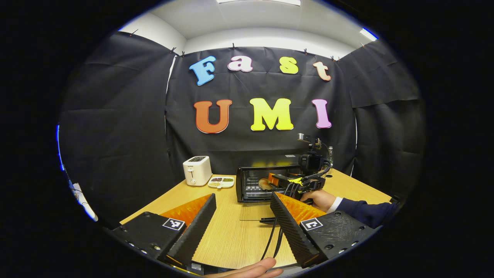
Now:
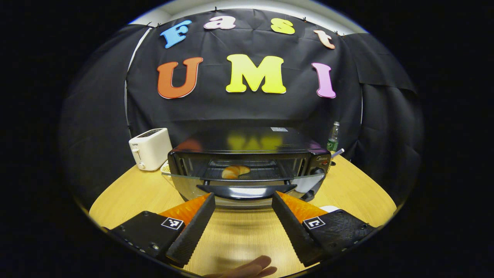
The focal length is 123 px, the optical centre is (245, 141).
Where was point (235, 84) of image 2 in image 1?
[257, 124]
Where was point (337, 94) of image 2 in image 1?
[332, 123]
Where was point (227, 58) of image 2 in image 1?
[250, 101]
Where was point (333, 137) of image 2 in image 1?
[329, 157]
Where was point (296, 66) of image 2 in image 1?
[300, 105]
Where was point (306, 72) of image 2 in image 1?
[308, 109]
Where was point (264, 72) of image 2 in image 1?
[277, 113]
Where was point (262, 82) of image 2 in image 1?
[276, 121]
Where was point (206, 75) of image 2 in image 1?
[235, 116]
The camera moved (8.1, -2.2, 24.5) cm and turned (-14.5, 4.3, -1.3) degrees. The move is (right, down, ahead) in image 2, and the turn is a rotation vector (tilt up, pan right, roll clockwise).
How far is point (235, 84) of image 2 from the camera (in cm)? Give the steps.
Match in image 1: (257, 124)
Lens distortion: too large to triangulate
Estimated depth ~ 56.1 cm
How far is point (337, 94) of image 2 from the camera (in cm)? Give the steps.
Match in image 1: (332, 123)
Lens distortion: too large to triangulate
Estimated depth ~ 57.5 cm
